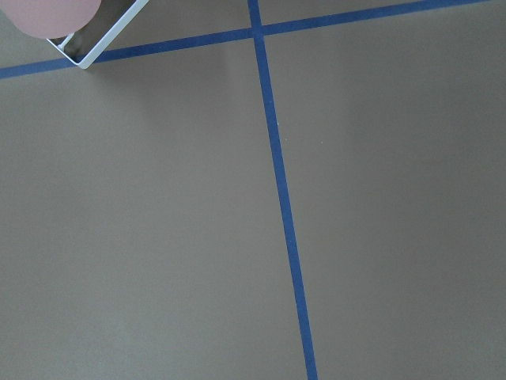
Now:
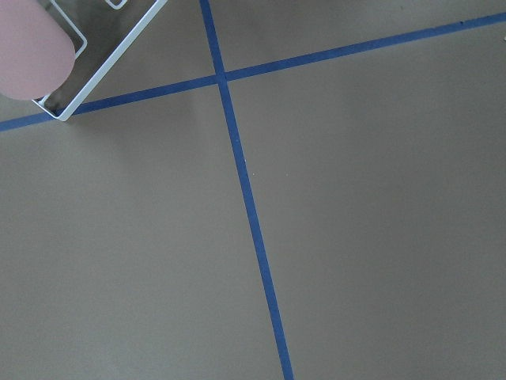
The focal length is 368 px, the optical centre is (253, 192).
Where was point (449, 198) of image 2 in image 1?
[493, 178]
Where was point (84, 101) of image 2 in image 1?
[107, 48]
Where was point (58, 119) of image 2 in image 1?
[78, 67]
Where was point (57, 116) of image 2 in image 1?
[77, 63]
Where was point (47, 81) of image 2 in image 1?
[71, 17]
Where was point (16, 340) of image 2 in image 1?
[26, 299]
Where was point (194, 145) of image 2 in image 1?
[223, 103]
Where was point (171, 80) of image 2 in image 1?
[202, 30]
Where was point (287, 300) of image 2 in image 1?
[312, 275]
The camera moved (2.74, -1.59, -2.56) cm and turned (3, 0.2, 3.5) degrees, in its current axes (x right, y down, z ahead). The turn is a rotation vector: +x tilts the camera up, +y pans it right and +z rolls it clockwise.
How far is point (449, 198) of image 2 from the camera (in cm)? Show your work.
Same point in image 1: (493, 178)
Lens distortion: small
Corrected for the turn = (493, 178) rotated by (-3, -0.2, -3.5) degrees = (490, 183)
Parallax in x = 490 - 449 = 41 px
Pixels from centre = 490 - 253 = 237 px
Depth = (focal length * move right - pixels from centre * move ahead) / parallax = (368 * 2.74 - 237 * (-2.56)) / 41 = (1008.32 - (-606.72)) / 41 = 1615.04 / 41 = 39.4 cm
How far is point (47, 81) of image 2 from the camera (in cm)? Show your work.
Same point in image 1: (71, 17)
Lens distortion: small
Corrected for the turn = (71, 17) rotated by (-3, -0.2, -3.5) degrees = (64, 51)
Parallax in y = 51 - 81 = -30 px
Pixels from centre = 51 - 192 = -141 px
Depth = (focal length * move down - pixels from centre * move ahead) / parallax = (368 * (-1.59) - (-141) * (-2.56)) / (-30) = (-585.12 - 360.96) / (-30) = -946.08 / (-30) = 31.5 cm
